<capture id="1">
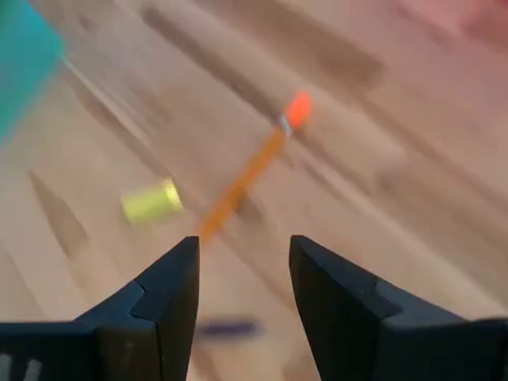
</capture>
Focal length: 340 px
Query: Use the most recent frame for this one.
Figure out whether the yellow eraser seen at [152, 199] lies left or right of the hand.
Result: Left for the yellow eraser seen at [152, 199].
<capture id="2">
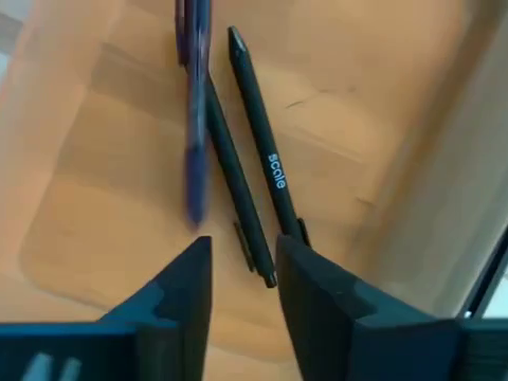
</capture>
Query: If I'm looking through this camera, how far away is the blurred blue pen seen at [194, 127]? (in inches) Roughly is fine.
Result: Maybe 7 inches.
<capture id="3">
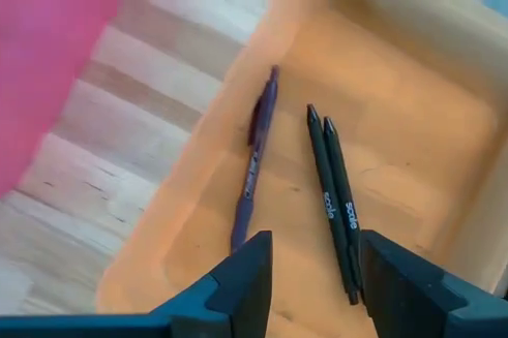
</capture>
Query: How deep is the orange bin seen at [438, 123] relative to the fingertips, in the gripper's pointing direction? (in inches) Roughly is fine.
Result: Estimated 6 inches.
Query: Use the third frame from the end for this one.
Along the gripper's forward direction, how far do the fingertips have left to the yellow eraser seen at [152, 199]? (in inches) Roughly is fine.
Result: Around 7 inches forward.
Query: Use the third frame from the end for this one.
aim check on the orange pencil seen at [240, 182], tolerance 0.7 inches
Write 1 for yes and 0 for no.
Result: 0
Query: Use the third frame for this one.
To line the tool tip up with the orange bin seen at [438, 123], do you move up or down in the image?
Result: In the picture, up.
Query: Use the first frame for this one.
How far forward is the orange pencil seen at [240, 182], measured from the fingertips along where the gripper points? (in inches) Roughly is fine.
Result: It's 6 inches.
